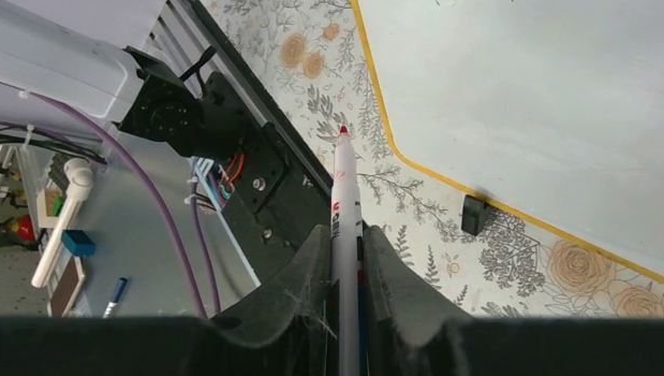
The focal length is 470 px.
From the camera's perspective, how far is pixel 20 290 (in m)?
2.228

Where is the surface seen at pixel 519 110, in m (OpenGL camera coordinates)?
(0.101, 0.042, -0.245)

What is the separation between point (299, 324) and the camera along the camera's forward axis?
7.3cm

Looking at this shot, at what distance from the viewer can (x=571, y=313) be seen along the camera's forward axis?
0.988ft

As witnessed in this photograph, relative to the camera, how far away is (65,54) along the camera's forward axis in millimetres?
379

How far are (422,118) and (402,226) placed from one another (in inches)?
4.41

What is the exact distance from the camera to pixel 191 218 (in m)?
0.602

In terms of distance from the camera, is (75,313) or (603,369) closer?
(603,369)

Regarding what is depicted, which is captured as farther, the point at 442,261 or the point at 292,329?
the point at 442,261

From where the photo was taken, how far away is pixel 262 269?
49.5 cm

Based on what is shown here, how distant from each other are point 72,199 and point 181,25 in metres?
0.356

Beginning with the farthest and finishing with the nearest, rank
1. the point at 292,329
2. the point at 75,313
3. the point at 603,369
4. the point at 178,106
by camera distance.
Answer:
the point at 75,313, the point at 178,106, the point at 292,329, the point at 603,369

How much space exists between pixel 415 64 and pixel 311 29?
24.4 centimetres

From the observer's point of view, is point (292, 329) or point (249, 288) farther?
point (249, 288)

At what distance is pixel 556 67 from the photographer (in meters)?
0.210

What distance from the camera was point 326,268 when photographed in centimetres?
11.5

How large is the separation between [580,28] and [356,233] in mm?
134

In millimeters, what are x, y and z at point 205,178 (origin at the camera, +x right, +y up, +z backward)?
(-160, 12, -593)

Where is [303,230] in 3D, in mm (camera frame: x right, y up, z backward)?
(-29, -42, -468)

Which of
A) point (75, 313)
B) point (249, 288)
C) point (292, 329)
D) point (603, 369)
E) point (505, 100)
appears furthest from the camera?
point (75, 313)

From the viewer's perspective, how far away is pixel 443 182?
351 mm

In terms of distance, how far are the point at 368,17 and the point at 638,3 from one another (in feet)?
0.512

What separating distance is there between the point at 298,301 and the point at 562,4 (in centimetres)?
17.4
